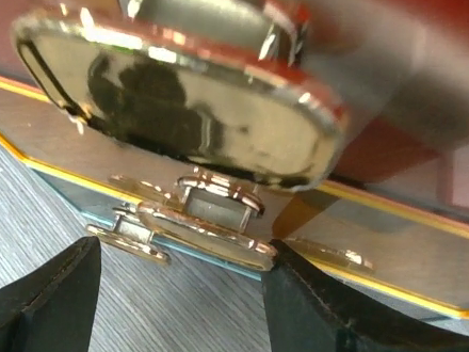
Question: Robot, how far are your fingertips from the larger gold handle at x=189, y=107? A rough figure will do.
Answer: The larger gold handle at x=189, y=107 lies roughly 10 cm from the fingertips.

